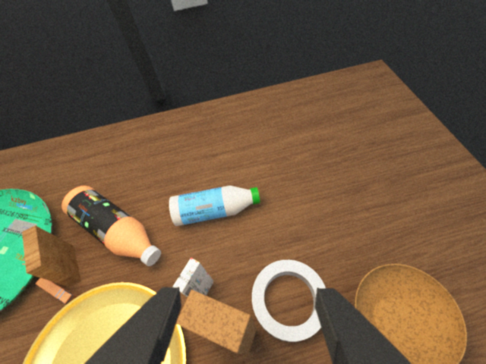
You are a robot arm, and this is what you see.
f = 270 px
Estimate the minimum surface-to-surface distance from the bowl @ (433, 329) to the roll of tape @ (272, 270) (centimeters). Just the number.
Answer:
3.6
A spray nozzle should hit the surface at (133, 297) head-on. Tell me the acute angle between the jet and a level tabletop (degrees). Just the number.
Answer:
67
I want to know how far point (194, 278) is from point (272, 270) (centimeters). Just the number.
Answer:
12.8
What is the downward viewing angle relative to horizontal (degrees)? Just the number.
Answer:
57
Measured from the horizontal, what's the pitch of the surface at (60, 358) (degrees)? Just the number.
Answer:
0
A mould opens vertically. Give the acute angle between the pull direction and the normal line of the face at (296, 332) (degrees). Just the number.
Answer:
0
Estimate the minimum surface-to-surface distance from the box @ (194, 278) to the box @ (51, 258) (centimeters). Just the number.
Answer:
20.0
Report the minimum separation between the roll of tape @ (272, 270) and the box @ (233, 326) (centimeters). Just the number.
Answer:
0.7
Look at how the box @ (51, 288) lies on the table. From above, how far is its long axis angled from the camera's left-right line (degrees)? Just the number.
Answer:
26
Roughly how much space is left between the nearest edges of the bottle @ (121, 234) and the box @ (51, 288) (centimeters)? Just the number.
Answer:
8.6
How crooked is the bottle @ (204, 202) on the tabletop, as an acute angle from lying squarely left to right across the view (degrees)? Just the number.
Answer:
10
